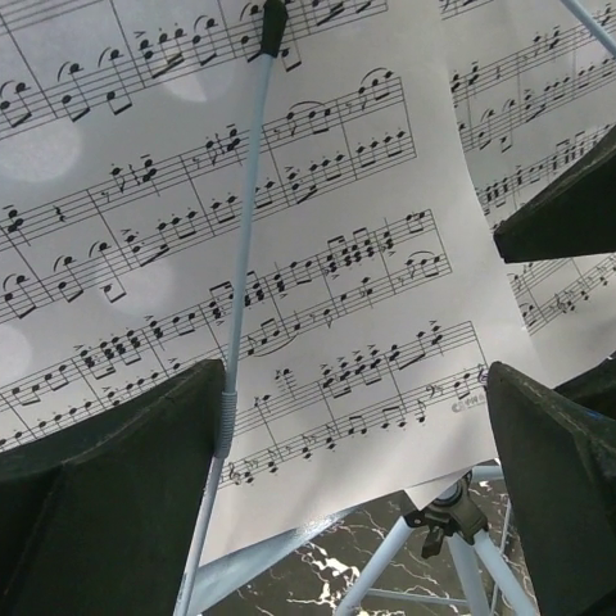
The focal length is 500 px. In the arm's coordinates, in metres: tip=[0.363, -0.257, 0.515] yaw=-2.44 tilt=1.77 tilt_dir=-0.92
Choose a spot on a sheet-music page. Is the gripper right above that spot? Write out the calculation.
Sheet-music page: at (394, 285)
Where the gripper would land: (380, 444)
Gap right in the image ~ 0.016 m
Gap up in the image ~ 0.025 m
Image right, in the arm's axes = (cos(yaw), sin(yaw)) = (cos(-2.44), sin(-2.44)) = (-0.764, -0.645)
Image up, in the arm's axes = (-sin(yaw), cos(yaw)) = (0.645, -0.764)
Move = gap right * image right + gap up * image up = 0.016 * (-0.764, -0.645) + 0.025 * (0.645, -0.764) = (0.004, -0.029) m
Target = tip + move = (0.363, -0.257) + (0.004, -0.029) = (0.367, -0.286) m
Length of the move = sqrt(0.004**2 + (-0.029)**2) = 0.029 m
Lined up (within 0.02 m)? 0.029 >= 0.02, so no
